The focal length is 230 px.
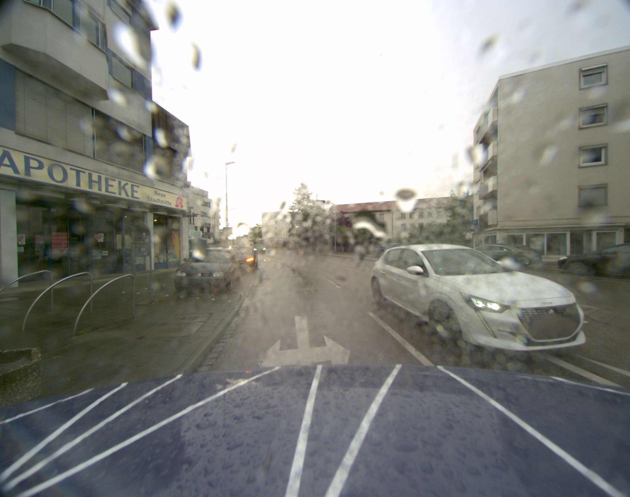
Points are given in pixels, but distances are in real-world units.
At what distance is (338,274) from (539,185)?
17339 mm

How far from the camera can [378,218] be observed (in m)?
55.7

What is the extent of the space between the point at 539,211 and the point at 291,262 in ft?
64.0

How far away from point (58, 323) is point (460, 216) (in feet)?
124

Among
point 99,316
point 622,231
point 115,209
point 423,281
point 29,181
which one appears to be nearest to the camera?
point 423,281

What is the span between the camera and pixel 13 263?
7.52m

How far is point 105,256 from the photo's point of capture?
36.2 ft

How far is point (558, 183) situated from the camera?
54.3 ft

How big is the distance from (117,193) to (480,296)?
44.4ft

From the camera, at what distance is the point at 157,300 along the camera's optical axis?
698cm

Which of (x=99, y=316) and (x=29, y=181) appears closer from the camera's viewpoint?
(x=99, y=316)

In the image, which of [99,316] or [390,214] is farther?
[390,214]

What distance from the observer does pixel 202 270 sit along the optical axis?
23.7 ft

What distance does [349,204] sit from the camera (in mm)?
62643

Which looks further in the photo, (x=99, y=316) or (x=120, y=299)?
(x=120, y=299)

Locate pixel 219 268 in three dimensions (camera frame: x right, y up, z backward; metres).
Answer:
(-3.20, -0.67, -8.00)

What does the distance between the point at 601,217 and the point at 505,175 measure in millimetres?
6478

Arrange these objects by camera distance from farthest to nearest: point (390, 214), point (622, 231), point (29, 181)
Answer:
point (390, 214)
point (622, 231)
point (29, 181)

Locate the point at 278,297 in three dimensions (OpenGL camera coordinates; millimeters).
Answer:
(-1143, -1567, -7442)

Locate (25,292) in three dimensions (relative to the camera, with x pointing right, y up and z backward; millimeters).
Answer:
(-9137, -1402, -7626)

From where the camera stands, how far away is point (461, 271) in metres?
4.90

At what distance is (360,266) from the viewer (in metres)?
15.7

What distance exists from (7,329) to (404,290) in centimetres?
749
